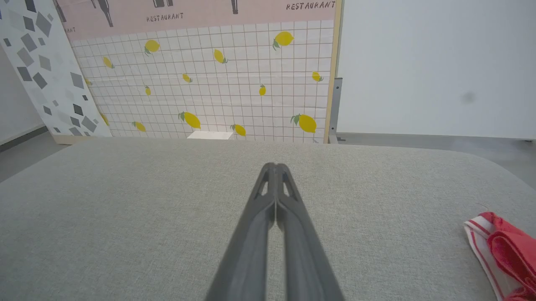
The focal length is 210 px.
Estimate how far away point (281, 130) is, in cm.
101.7
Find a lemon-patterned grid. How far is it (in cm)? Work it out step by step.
Location: (235, 75)
Endpoints: (202, 27), (206, 130)
Size in the image = sqrt((206 - 202)**2 + (130 - 27)**2) = 103 px
Physical size ~ 47.3 cm
Depth = focal length * physical size / size in the image = 210 * 47.3 / 103 = 96.4 cm
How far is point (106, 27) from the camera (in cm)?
91.5
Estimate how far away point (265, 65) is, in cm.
87.8
